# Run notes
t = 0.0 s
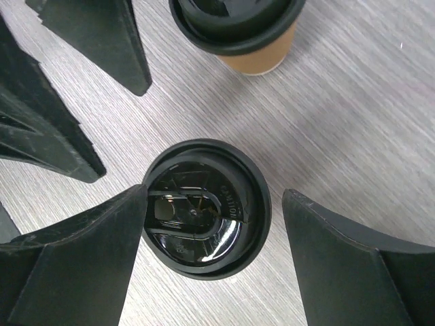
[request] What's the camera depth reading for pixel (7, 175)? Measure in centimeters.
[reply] 34.1 centimeters.
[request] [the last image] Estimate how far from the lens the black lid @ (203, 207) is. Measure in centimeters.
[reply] 15.4 centimeters.
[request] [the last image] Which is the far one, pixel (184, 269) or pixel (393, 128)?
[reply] Pixel (393, 128).
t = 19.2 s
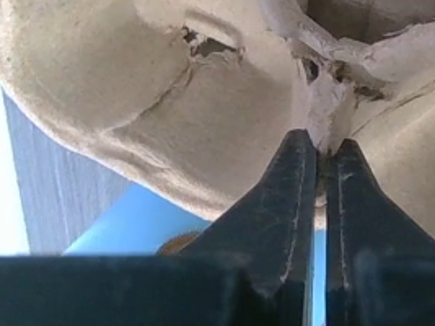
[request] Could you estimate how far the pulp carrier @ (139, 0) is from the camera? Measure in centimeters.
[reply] 19.8 centimeters.
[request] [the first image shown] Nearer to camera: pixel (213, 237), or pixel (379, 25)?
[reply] Pixel (213, 237).
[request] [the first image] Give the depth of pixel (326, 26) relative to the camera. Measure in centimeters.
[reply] 23.2 centimeters.
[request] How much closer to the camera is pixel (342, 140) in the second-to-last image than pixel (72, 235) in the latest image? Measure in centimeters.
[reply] 25.0 centimeters.
